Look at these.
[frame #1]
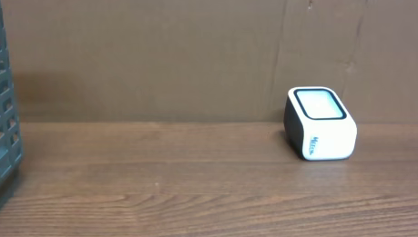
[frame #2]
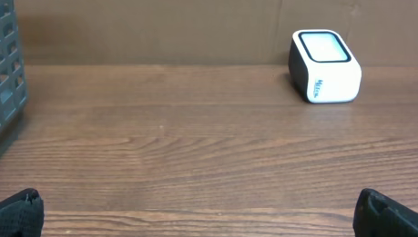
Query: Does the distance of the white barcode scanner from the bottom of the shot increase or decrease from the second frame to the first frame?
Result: decrease
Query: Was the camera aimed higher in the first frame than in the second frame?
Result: yes
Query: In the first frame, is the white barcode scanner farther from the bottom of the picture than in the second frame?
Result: no
